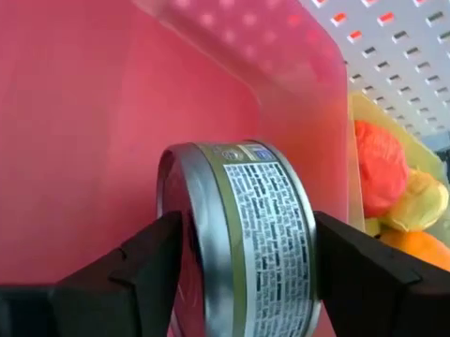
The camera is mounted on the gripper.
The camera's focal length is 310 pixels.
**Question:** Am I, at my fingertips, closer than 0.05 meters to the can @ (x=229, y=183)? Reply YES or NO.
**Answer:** YES.

